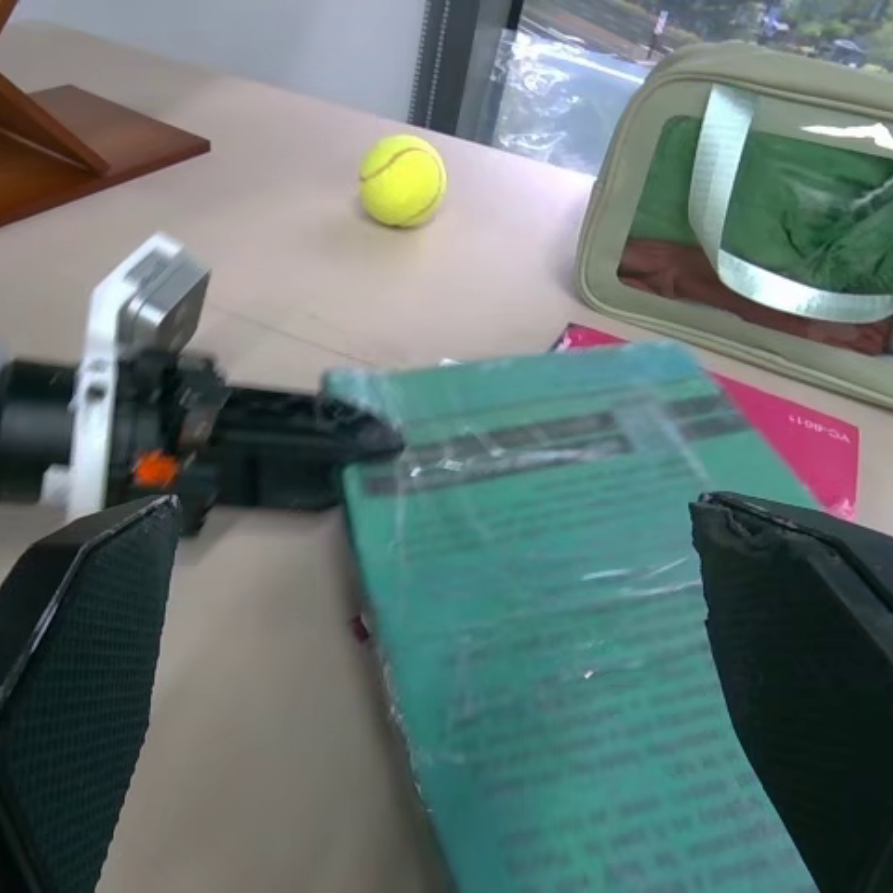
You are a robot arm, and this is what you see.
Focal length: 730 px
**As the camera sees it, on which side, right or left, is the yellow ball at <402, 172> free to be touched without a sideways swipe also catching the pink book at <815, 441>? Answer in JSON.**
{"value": "left"}

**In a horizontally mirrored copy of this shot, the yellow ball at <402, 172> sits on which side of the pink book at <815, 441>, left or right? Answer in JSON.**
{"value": "right"}

